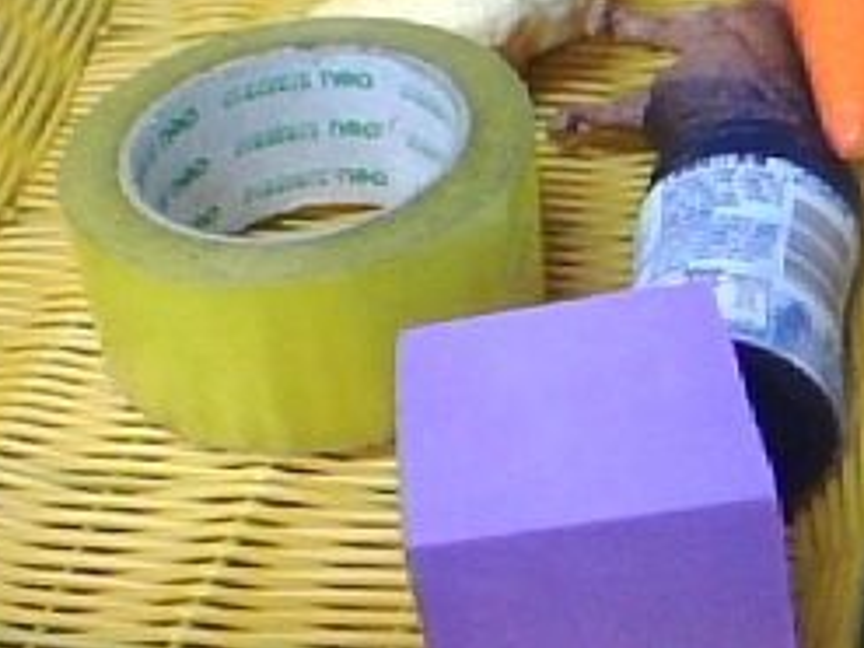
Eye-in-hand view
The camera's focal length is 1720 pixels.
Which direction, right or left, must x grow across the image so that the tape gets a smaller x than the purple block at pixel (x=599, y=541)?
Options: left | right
right
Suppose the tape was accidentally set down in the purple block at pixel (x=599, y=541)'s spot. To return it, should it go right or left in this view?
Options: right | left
left
